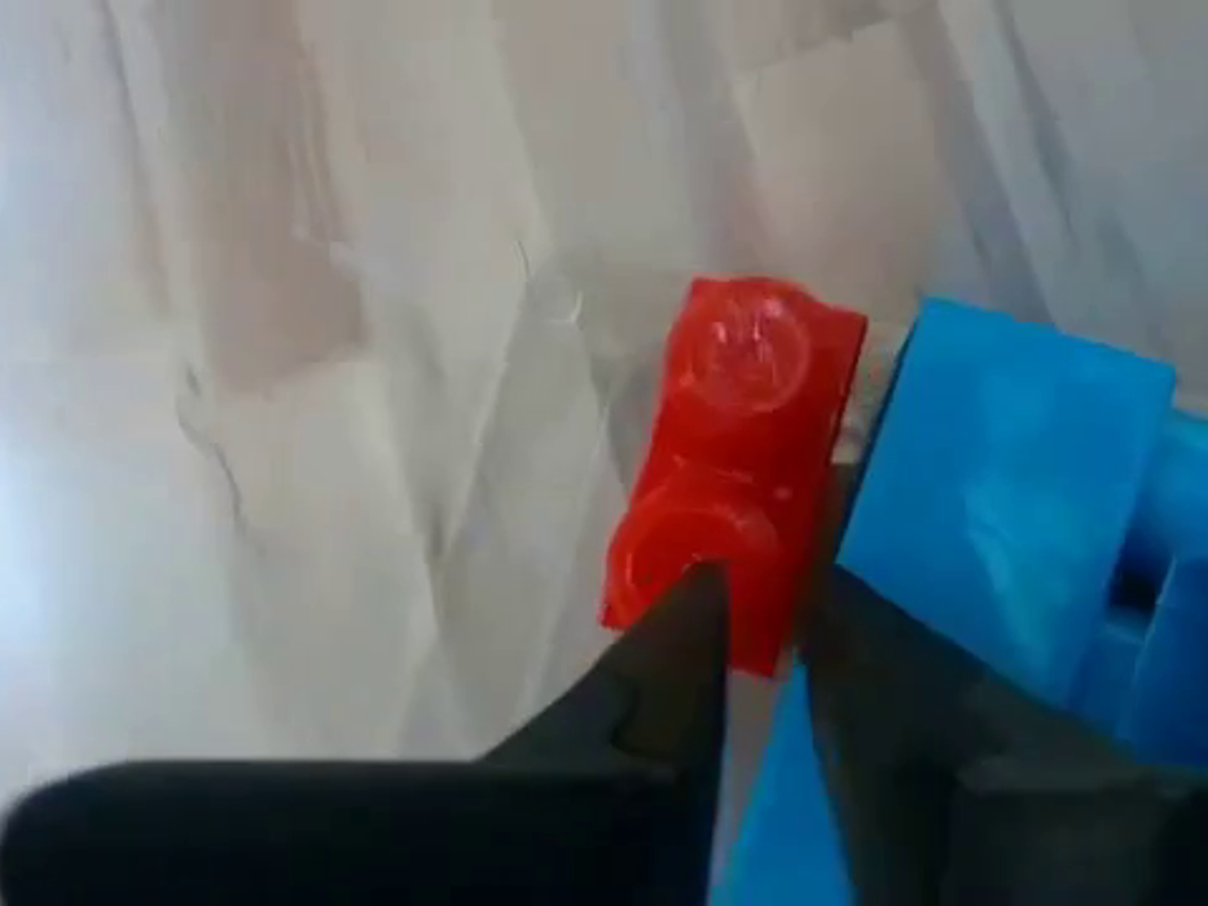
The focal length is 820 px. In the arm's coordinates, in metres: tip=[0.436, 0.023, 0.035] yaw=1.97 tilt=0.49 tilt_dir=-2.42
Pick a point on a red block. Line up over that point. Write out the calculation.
Red block: at (733, 479)
Spot straight below the gripper: (772, 602)
Gap right in the picture ~ -0.005 m
Gap up in the picture ~ 0.016 m
Picture right, in the arm's axes = (cos(yaw), sin(yaw)) = (cos(1.97), sin(1.97)) = (-0.389, 0.921)
Picture up, in the arm's axes = (-sin(yaw), cos(yaw)) = (-0.921, -0.389)
Move = gap right * picture right + gap up * picture up = -0.005 * (-0.389, 0.921) + 0.016 * (-0.921, -0.389) = (-0.013, -0.011) m
Target = tip + move = (0.436, 0.023) + (-0.013, -0.011) = (0.423, 0.012) m
Length of the move = sqrt((-0.013)**2 + (-0.011)**2) = 0.017 m
Lined up before the move (within 0.02 m)? 0.017 < 0.02, so yes
